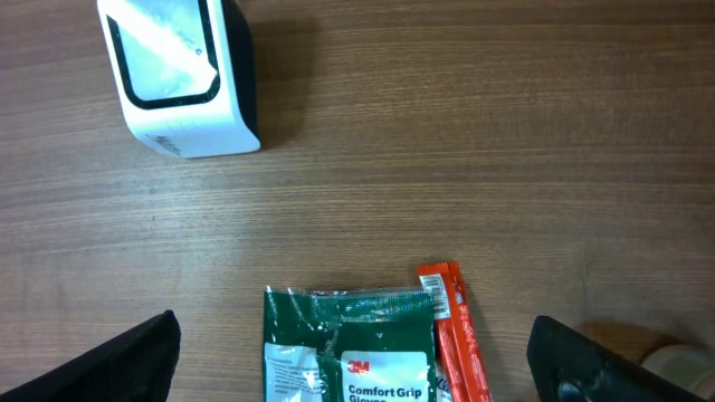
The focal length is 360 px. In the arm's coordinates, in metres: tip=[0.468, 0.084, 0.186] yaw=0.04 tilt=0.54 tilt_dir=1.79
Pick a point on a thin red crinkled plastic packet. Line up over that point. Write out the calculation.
Thin red crinkled plastic packet: pixel (440, 275)
Where the gripper would land: (382, 268)
Offset right in the image: about 0.045 m
Offset up in the image: about -0.004 m
Image right, in the arm's axes = (cos(yaw), sin(yaw)) = (cos(0.04), sin(0.04)) = (0.999, 0.040)
Image up, in the arm's axes = (-sin(yaw), cos(yaw)) = (-0.040, 0.999)
Move = offset right * image right + offset up * image up = 0.045 * (0.999, 0.040) + (-0.004) * (-0.040, 0.999) = (0.045, -0.002) m
Target = tip + move = (0.468, 0.084) + (0.045, -0.002) = (0.513, 0.082) m
Distance to move = sqrt(0.045^2 + (-0.002)^2) = 0.045 m
Lined up before moving (within 0.02 m)? 0.045 >= 0.02, so no
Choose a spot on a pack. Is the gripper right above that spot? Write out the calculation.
Pack: pixel (349, 340)
Where the gripper would land: (382, 268)
Offset right in the image: about -0.022 m
Offset up in the image: about -0.050 m
Image right, in the arm's axes = (cos(yaw), sin(yaw)) = (cos(0.04), sin(0.04)) = (0.999, 0.040)
Image up, in the arm's axes = (-sin(yaw), cos(yaw)) = (-0.040, 0.999)
Move = offset right * image right + offset up * image up = -0.022 * (0.999, 0.040) + (-0.050) * (-0.040, 0.999) = (-0.020, -0.051) m
Target = tip + move = (0.468, 0.084) + (-0.020, -0.051) = (0.448, 0.033) m
Distance to move = sqrt((-0.020)^2 + (-0.051)^2) = 0.055 m
Lined up (within 0.02 m)? 0.055 >= 0.02, so no
